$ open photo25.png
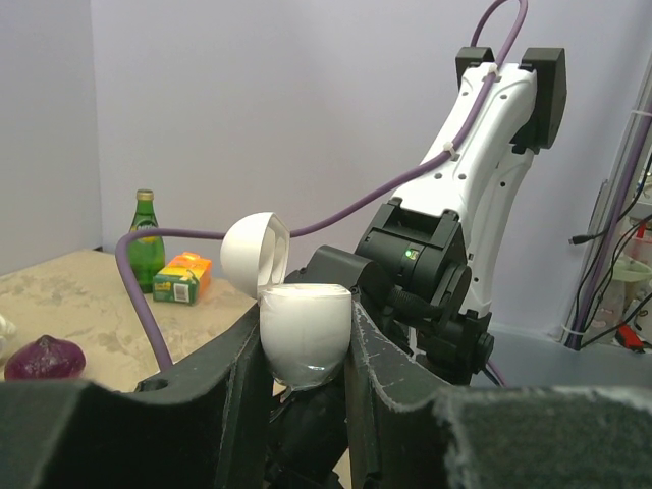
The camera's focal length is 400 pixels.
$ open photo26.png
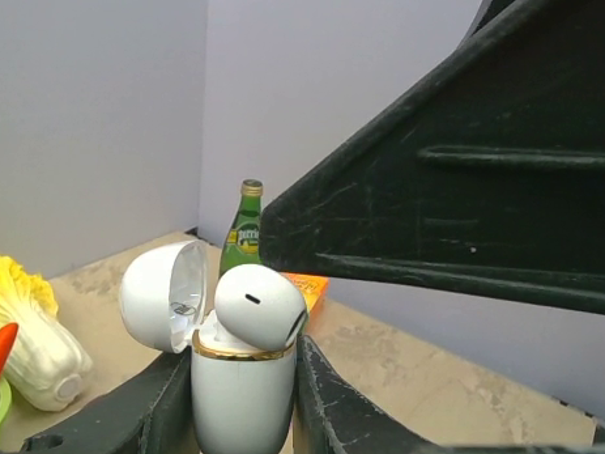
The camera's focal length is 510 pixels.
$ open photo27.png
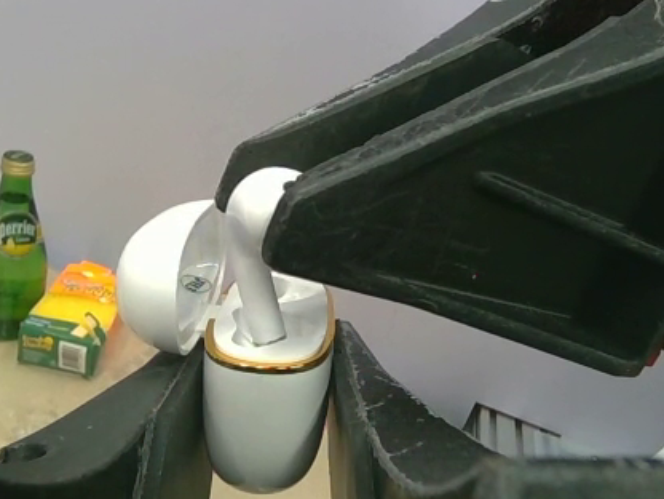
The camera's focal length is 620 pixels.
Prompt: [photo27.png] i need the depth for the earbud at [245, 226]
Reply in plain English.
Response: Its depth is about 97 mm.

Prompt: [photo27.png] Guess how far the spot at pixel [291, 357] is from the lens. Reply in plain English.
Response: Maybe 106 mm.

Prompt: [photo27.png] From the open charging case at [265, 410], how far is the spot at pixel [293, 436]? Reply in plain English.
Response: approx 7 mm

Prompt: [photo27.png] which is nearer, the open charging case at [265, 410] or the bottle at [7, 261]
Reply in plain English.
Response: The open charging case, it seems.

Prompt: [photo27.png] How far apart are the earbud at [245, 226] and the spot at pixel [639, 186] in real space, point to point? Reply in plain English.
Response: Roughly 72 mm.

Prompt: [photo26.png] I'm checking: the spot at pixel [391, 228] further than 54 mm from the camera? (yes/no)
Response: yes

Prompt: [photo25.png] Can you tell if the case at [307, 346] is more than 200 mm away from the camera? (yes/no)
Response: no

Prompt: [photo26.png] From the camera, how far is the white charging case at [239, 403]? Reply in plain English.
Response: Its depth is about 97 mm.

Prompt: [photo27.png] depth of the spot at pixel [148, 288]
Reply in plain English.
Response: The spot at pixel [148, 288] sits about 101 mm away.

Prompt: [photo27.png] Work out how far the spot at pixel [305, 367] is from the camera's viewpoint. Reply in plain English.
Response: The camera is 107 mm from the spot at pixel [305, 367].

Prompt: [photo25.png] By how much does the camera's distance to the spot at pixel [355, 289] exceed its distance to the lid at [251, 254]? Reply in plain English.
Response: 117 mm more distance.

